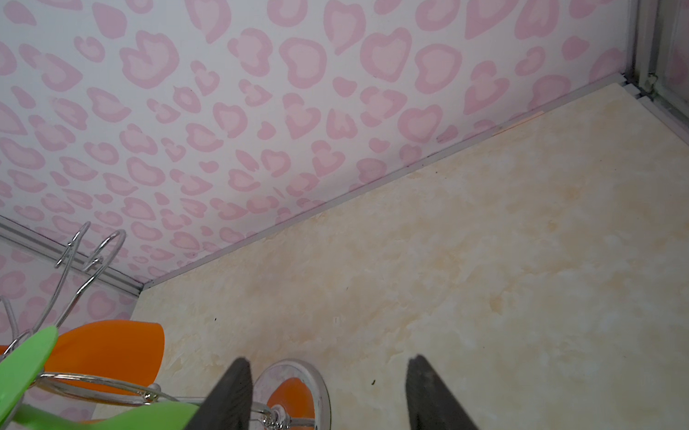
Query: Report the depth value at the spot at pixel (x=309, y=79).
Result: 0.462 m
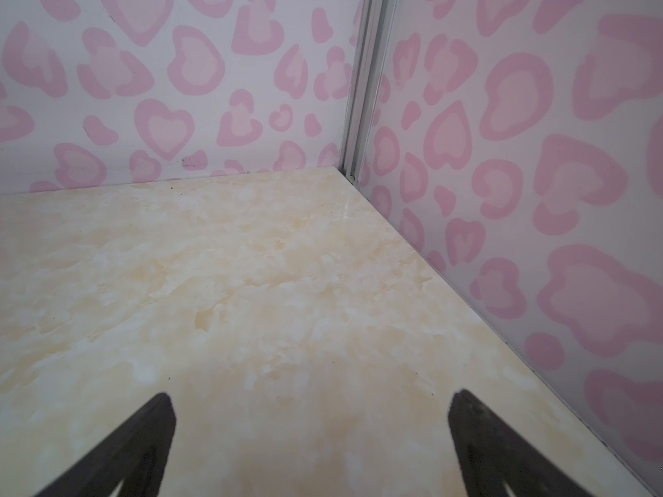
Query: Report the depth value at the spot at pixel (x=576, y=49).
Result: 0.241 m
